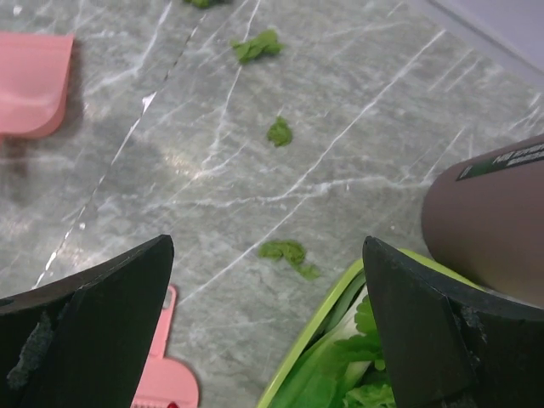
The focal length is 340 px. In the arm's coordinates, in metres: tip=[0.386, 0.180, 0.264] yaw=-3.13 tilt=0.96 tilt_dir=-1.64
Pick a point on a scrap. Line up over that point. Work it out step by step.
Scrap: pixel (289, 252)
Spot straight below the gripper: (252, 234)
Gap right in the image ≈ 0.044 m
Gap up in the image ≈ -0.020 m
Image right, in the arm's axes = (cos(yaw), sin(yaw)) = (cos(-3.13), sin(-3.13)) = (-1.000, -0.012)
Image up, in the arm's axes = (-sin(yaw), cos(yaw)) = (0.012, -1.000)
Move = gap right * image right + gap up * image up = 0.044 * (-1.000, -0.012) + (-0.020) * (0.012, -1.000) = (-0.044, 0.019) m
Target = tip + move = (0.386, 0.180) + (-0.044, 0.019) = (0.342, 0.199) m
Length of the move = sqrt((-0.044)^2 + 0.019^2) = 0.048 m
Lined up already (within 0.02 m)? 0.048 >= 0.02, so no
